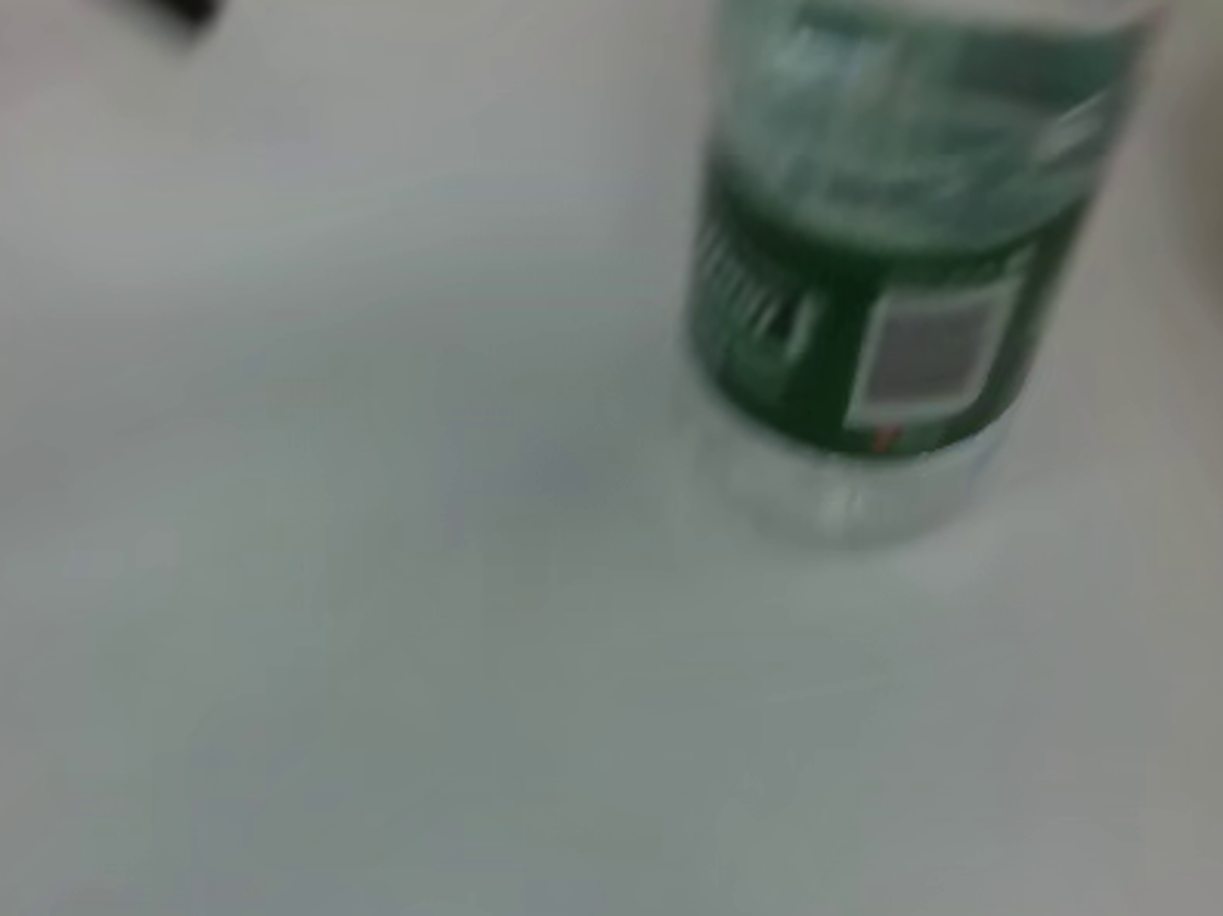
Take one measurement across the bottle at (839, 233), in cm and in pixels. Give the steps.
Actual size ≈ 5.4 cm
Edges: (701, 218), (1067, 258)
Size in pixels = √((1067 − 701)² + (258 − 218)²) = 368 px
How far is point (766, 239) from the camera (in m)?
0.272
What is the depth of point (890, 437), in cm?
29.8
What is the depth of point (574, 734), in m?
0.313
